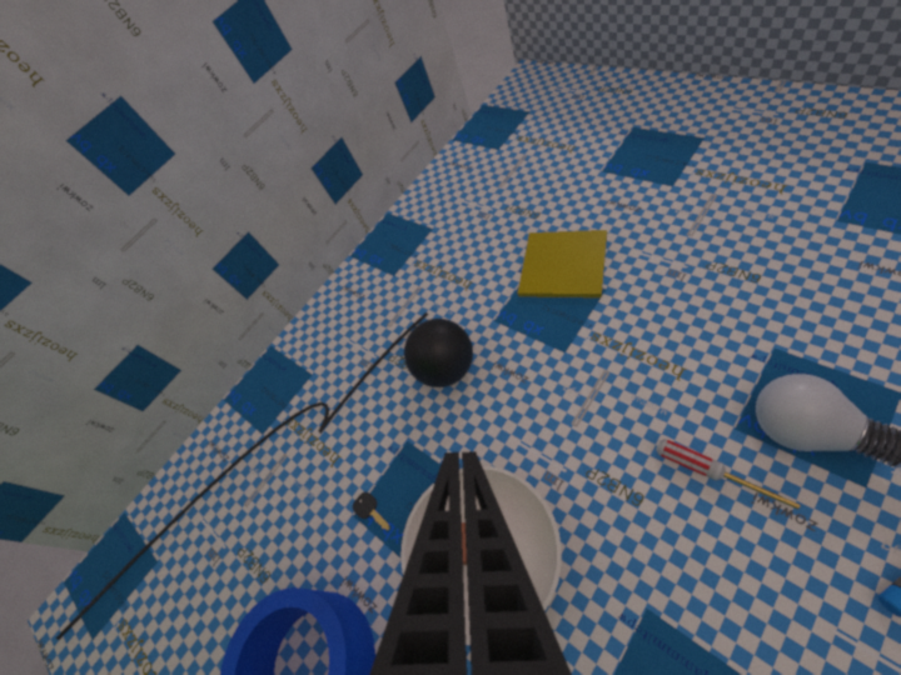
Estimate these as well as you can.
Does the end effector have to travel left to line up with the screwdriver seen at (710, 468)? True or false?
False
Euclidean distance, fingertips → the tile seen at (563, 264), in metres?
Roughly 0.381 metres.
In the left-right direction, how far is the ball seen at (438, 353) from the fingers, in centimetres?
Something like 1.2 centimetres left.
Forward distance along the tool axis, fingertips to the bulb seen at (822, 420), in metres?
Approx. 0.138 metres.
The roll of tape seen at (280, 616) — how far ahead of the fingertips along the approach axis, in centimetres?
12.2 centimetres more.
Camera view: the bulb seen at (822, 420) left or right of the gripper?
right
